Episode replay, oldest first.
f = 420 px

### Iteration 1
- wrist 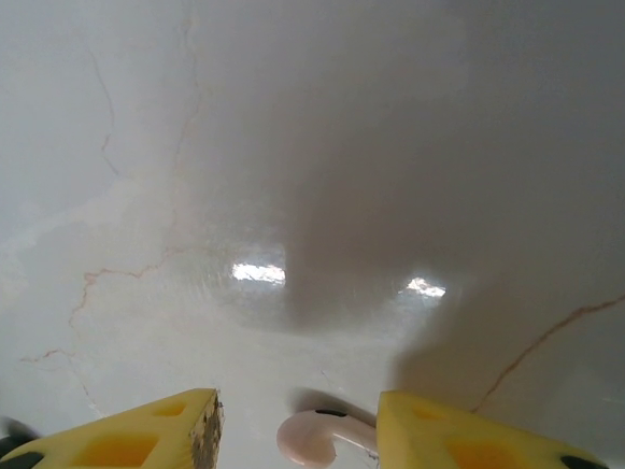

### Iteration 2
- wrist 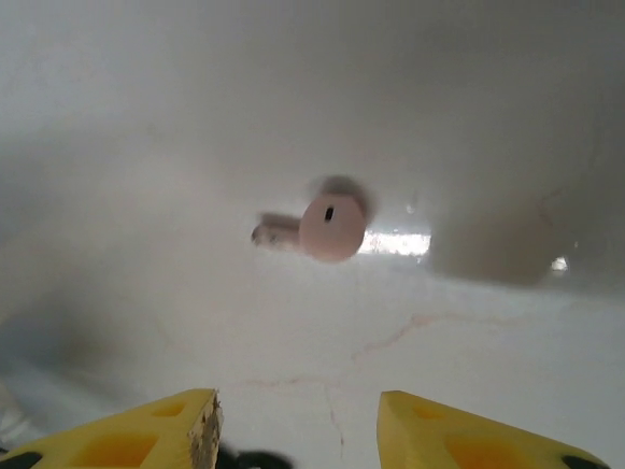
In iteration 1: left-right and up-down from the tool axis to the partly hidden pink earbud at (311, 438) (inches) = 0.1 to the right, then 0.6 down
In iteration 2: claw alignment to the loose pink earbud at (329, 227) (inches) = 0.3 to the right, then 1.3 up
